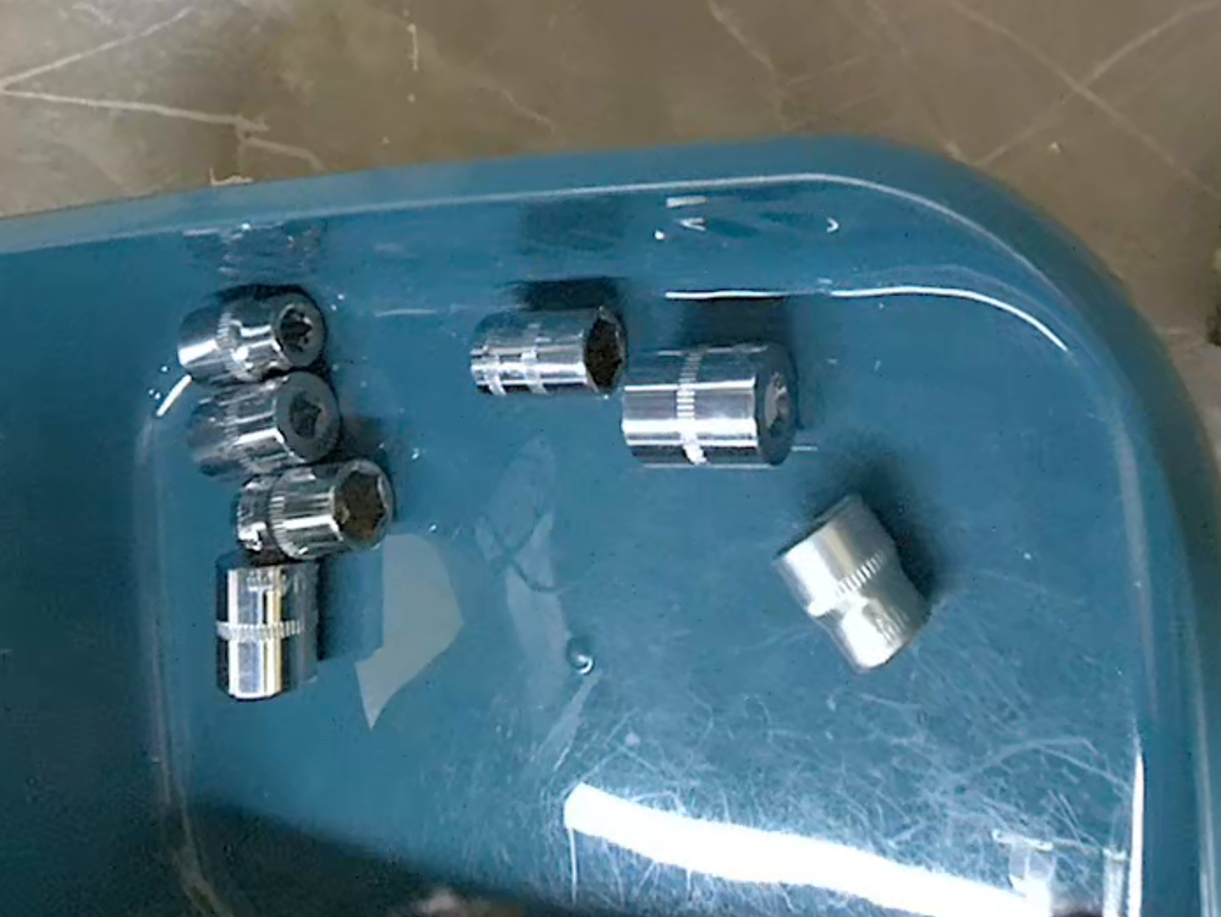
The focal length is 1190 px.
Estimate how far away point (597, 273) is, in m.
0.226
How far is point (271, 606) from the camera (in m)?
0.245
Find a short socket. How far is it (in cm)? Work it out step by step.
Pixel: (310, 511)
Opposite edges: (237, 527), (390, 497)
Apparent size = √((390 − 237)² + (527 − 497)²) = 156 px
Physical size ≈ 3.2 cm
Distance = focal length × physical size / apparent size = 1190 × 3.2 / 156 = 24.4 cm
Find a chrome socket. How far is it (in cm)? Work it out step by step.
Pixel: (708, 402)
Opposite edges: (620, 405), (796, 405)
Apparent size = 796 − 620 = 176 px
Physical size ≈ 3.0 cm
Distance = focal length × physical size / apparent size = 1190 × 3.0 / 176 = 20.3 cm
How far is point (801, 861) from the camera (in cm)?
21.6
